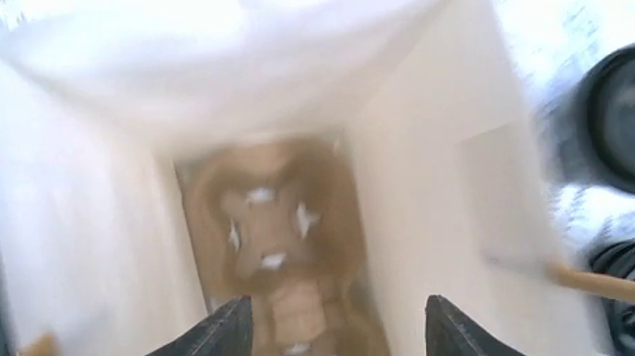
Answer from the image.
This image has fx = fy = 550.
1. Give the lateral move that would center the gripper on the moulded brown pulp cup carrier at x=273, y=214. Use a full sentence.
To line the gripper up with the moulded brown pulp cup carrier at x=273, y=214, it needs to move 4.6cm left.
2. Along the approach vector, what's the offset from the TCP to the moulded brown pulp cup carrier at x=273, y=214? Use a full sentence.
The approach depth from the fingertips to the moulded brown pulp cup carrier at x=273, y=214 is about 16.5cm.
